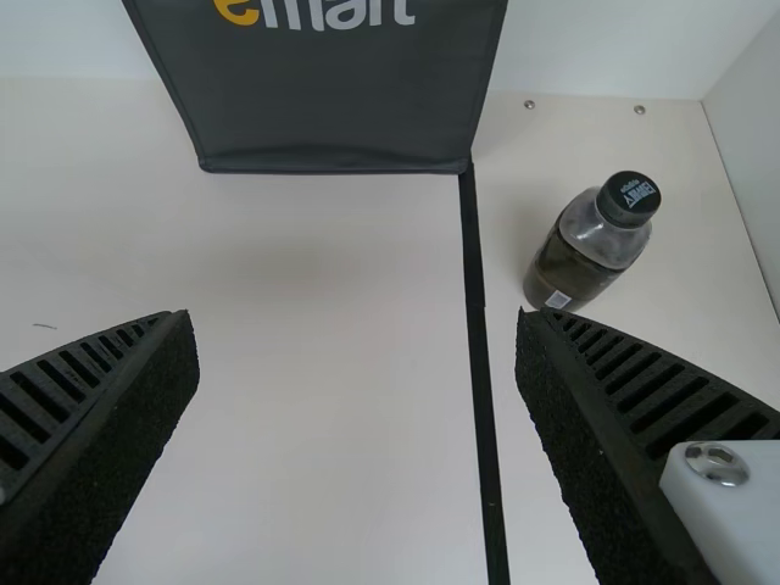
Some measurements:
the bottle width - 6 cm
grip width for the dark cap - 4 cm
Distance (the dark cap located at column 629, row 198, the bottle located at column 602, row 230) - 3 cm
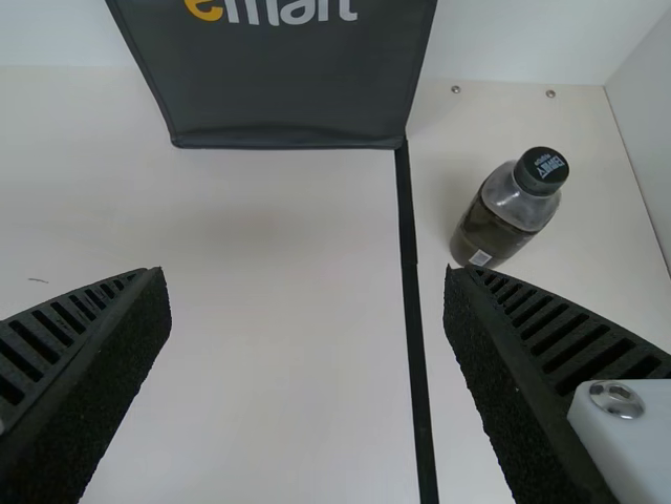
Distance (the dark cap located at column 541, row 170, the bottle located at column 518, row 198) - 3 cm
